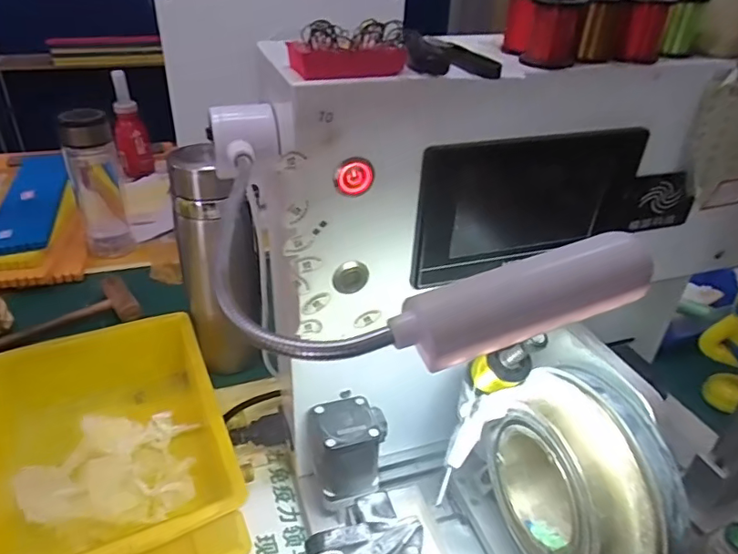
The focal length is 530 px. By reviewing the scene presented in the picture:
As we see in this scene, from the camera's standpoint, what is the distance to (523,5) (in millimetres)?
277

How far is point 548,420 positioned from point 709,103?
206 mm

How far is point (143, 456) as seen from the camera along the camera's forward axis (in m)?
0.443

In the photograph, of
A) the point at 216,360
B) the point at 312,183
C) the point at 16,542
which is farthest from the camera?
the point at 216,360

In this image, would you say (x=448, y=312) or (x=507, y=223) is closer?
(x=448, y=312)

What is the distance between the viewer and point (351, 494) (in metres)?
0.385

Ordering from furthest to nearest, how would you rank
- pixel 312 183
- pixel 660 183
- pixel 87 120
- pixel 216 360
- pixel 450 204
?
pixel 87 120 → pixel 216 360 → pixel 660 183 → pixel 450 204 → pixel 312 183

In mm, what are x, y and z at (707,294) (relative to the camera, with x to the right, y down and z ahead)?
(378, 20, 609)

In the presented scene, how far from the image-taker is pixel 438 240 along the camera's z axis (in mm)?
300

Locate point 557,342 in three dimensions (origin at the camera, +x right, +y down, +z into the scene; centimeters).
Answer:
(11.1, 3.8, 31.8)

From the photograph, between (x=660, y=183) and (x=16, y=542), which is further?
(x=16, y=542)

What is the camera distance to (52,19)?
189.6 centimetres

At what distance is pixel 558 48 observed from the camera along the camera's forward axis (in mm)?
274

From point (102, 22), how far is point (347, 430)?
215.1 centimetres

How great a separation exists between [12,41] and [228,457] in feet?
7.050

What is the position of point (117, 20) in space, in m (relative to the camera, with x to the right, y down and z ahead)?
(-0.948, -0.968, 1.969)

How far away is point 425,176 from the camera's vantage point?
0.918 ft

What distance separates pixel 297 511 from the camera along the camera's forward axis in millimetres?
428

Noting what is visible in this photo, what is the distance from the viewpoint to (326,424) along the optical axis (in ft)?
1.216

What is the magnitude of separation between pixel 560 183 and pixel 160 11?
0.608m

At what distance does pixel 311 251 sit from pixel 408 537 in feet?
0.505

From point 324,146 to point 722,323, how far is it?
47.2 centimetres

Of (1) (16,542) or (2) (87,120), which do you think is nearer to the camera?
(1) (16,542)
